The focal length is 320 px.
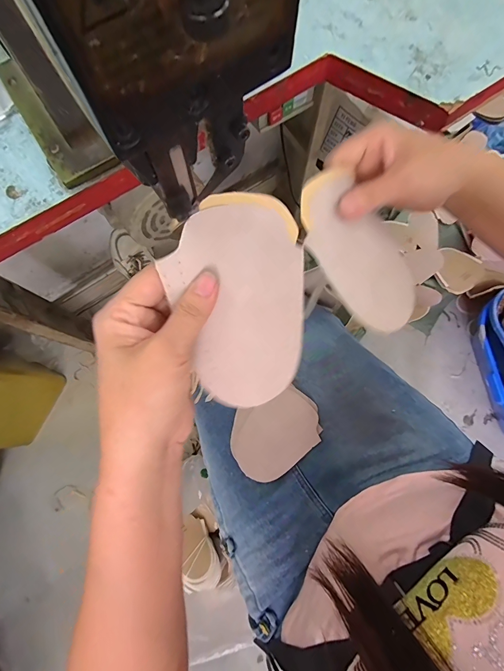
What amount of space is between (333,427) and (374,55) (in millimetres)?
471

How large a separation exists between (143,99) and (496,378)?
1.036 metres

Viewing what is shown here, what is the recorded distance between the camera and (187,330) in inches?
6.86

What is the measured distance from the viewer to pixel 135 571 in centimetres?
18.6

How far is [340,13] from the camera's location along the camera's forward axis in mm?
403

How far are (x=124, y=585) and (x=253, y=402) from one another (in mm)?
128

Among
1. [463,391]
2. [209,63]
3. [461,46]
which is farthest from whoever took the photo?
[463,391]

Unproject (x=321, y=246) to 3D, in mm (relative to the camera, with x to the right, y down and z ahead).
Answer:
(49, -62, 225)

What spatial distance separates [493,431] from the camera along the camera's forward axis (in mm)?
982

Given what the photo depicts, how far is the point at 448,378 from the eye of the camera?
40.34 inches

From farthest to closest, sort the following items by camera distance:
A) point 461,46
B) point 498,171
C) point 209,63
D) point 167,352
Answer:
point 461,46, point 498,171, point 167,352, point 209,63

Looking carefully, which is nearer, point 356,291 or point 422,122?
point 356,291

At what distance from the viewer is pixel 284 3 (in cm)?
9.6

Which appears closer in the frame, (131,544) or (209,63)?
(209,63)

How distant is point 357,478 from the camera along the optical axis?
410mm

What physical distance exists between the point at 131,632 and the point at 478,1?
726mm

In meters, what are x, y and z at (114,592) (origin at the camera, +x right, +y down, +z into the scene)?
(-0.080, 0.149, 0.186)

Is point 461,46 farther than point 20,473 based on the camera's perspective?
No

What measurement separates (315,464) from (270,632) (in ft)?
0.639

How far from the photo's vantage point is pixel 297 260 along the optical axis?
0.220m

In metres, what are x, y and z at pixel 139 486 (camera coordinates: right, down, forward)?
(-0.060, 0.080, 0.171)

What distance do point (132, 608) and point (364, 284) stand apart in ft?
0.839

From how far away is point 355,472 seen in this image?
0.414 metres
